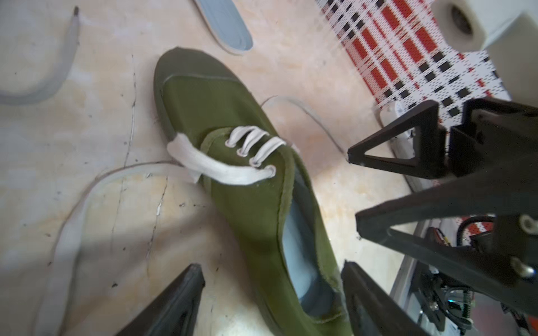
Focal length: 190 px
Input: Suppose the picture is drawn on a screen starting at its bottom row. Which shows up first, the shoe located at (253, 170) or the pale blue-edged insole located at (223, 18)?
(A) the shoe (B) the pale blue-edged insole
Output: A
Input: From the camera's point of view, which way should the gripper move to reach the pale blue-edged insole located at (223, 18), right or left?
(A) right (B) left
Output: B
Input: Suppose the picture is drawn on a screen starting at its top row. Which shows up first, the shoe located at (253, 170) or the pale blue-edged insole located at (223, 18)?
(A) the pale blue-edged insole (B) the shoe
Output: A
